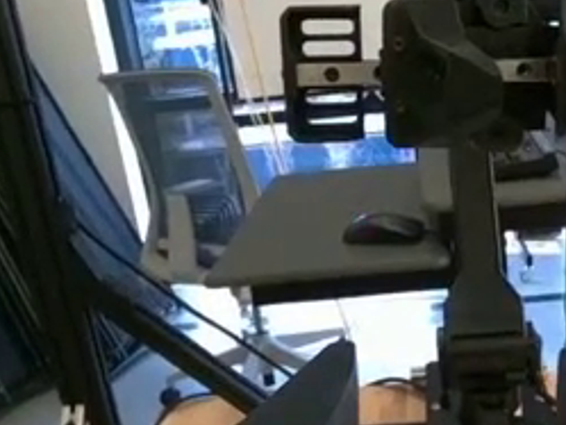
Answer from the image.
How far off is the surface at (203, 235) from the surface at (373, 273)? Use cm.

I'd say 137.1 centimeters.

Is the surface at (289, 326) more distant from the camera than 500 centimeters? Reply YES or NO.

NO

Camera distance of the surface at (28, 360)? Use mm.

The depth is 2987 millimeters.

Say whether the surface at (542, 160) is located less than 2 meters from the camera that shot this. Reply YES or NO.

YES

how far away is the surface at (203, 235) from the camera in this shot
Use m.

It's 2.360 meters away.

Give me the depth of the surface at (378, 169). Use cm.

Roughly 153.2 centimeters from the viewpoint.

